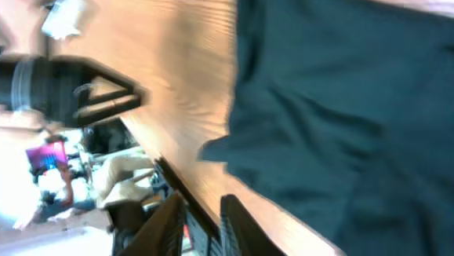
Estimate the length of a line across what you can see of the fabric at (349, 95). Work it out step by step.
Physical size ≈ 21.8 cm
Edge pixels: (321, 232), (370, 0)
Size in pixels = sqrt((370 - 321)^2 + (232 - 0)^2) = 237 px
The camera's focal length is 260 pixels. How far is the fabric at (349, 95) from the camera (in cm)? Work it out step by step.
Distance from the camera = focal length * physical size / size in pixels = 260 * 21.8 / 237 = 23.9 cm
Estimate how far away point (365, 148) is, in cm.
21.0
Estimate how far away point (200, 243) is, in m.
0.468
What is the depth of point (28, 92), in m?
0.245
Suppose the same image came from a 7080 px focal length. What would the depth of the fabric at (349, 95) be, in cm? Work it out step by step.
Distance from the camera = focal length * physical size / size in pixels = 7080 * 21.8 / 237 = 651.2 cm
